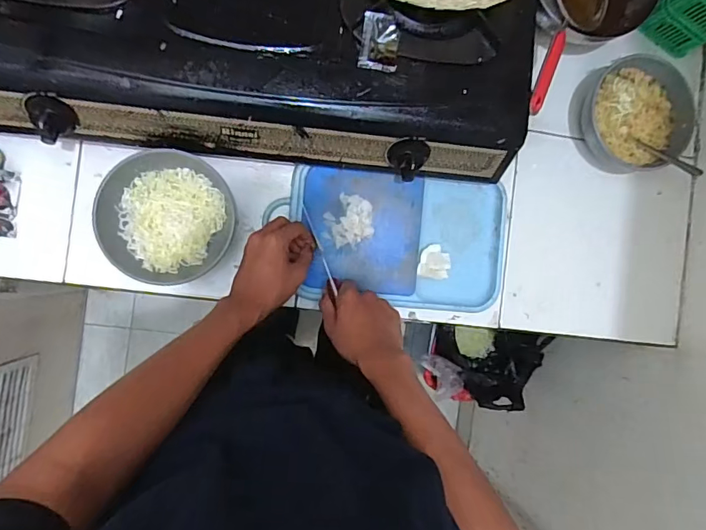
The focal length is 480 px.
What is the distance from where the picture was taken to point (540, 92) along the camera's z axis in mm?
611

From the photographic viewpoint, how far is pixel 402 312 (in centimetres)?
69.6

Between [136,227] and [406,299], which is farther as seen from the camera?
[406,299]

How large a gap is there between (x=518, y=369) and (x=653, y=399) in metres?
0.33

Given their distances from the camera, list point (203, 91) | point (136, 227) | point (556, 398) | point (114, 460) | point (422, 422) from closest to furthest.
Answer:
point (114, 460) → point (422, 422) → point (203, 91) → point (136, 227) → point (556, 398)

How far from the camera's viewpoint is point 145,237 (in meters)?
0.60

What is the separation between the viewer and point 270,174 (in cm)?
66.6

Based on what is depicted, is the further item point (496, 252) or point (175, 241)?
point (496, 252)

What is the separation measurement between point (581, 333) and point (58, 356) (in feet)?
3.87

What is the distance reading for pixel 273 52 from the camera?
21.30 inches

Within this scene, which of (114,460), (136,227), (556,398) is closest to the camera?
(114,460)

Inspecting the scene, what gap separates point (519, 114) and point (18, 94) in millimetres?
572

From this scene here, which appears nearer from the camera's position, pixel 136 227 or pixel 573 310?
pixel 136 227

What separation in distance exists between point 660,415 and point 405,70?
25.88 inches

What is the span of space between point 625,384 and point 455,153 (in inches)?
21.15

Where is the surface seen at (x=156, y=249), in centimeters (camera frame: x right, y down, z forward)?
(-24.4, -2.0, 60.1)

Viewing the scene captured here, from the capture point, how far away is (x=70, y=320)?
49.29 inches

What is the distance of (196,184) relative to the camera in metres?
0.61

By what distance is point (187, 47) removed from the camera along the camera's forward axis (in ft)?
1.73

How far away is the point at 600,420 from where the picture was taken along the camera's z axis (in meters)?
0.90

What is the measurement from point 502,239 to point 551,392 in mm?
510

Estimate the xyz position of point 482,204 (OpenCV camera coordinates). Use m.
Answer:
(0.185, -0.086, 0.694)

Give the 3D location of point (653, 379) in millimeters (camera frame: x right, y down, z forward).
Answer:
(486, 185, 783)
